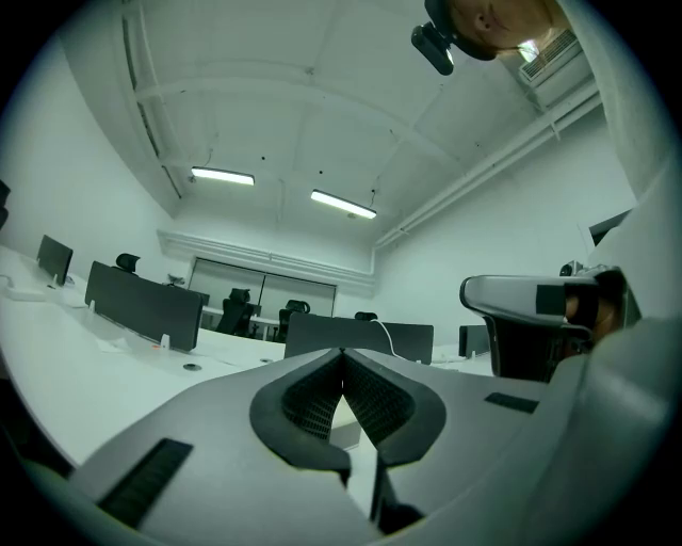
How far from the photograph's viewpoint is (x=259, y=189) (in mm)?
2979

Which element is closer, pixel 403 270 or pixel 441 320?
pixel 441 320

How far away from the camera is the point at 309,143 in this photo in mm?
2137

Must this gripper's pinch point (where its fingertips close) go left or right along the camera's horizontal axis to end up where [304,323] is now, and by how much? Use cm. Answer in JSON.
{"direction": "left", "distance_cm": 15.8}

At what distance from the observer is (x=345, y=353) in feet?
0.328

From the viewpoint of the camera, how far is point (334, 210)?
3486 mm

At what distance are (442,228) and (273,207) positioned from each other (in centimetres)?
361.5

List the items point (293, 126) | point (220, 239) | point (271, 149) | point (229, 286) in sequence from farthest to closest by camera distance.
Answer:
point (229, 286), point (220, 239), point (271, 149), point (293, 126)

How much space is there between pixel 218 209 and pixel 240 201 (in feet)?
1.805

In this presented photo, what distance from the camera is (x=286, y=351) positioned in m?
0.578

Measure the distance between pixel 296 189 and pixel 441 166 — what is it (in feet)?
8.840

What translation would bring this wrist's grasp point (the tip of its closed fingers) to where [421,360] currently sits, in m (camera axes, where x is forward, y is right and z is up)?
(0.658, 0.434, -0.440)

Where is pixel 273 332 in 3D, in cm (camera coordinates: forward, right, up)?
(307.5, -141.1, -125.5)

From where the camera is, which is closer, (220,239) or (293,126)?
(293,126)

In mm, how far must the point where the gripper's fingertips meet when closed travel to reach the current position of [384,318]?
3526

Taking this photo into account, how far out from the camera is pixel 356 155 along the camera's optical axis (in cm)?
227.4

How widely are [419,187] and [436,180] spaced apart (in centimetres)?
33.0

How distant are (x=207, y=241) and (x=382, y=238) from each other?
12.505 ft

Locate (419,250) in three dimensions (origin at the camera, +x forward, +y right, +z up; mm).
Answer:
(2859, 1476, 412)

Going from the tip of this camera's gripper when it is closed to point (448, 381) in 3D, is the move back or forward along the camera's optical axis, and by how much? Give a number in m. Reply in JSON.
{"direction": "back", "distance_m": 0.054}

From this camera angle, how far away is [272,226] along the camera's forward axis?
349.0 cm

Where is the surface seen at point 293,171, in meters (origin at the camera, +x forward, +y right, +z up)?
(2.666, -0.897, 1.891)

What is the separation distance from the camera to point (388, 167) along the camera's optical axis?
236.6 cm

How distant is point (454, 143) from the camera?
1650 millimetres

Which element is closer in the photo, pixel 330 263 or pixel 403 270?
pixel 403 270

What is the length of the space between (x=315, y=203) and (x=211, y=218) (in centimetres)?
247.8

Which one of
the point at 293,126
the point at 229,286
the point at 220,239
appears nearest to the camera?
the point at 293,126
